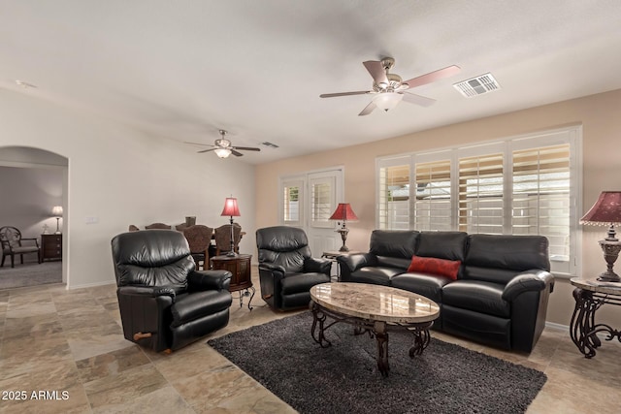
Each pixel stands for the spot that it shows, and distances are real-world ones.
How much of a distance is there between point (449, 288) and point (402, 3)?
8.77 feet

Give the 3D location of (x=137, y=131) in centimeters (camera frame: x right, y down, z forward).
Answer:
(-355, -155, 616)

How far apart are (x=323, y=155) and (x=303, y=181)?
80 cm

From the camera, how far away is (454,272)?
3.63m

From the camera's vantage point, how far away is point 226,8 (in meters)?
2.39

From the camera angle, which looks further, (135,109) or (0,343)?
(135,109)

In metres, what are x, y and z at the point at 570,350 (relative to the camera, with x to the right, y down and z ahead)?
(2.48, 1.37, 2.87)

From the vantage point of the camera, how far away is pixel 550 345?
2.99 m

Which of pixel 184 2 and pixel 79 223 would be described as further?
pixel 79 223

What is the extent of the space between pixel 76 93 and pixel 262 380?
508 centimetres

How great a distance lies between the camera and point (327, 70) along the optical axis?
315 centimetres

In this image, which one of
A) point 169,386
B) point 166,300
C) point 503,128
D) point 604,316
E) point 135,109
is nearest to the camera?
point 169,386

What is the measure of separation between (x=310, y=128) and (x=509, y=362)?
4.02 metres

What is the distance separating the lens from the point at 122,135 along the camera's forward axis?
597cm

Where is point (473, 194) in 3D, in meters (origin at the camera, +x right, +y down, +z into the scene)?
(2.23, -0.17, 4.13)

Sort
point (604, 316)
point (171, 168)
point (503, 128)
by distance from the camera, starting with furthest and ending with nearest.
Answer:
point (171, 168) > point (503, 128) > point (604, 316)

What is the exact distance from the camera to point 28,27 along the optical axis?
3047 mm

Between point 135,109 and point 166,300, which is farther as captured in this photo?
point 135,109

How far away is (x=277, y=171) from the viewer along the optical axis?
7.33m

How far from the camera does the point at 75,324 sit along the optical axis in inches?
141

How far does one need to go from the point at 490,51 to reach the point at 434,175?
2.12 metres

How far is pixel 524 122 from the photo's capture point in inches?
146

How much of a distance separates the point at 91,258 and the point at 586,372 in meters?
7.08
